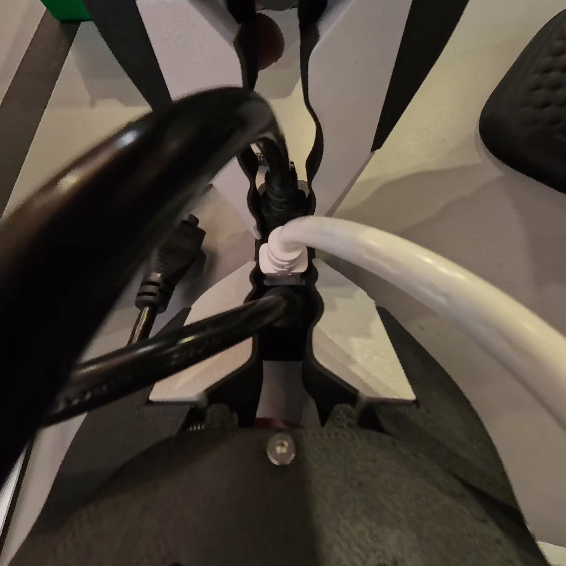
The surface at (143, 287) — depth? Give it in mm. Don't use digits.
one hundred thirty-four millimetres
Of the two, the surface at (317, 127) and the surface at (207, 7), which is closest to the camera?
the surface at (207, 7)
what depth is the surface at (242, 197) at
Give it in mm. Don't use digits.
one hundred ten millimetres
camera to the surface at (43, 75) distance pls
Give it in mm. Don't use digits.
two hundred thirty-five millimetres
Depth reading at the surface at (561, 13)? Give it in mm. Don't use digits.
two hundred one millimetres
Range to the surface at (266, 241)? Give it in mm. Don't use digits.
one hundred forty millimetres
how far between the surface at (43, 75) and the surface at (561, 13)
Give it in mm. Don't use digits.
four hundred seventy-five millimetres
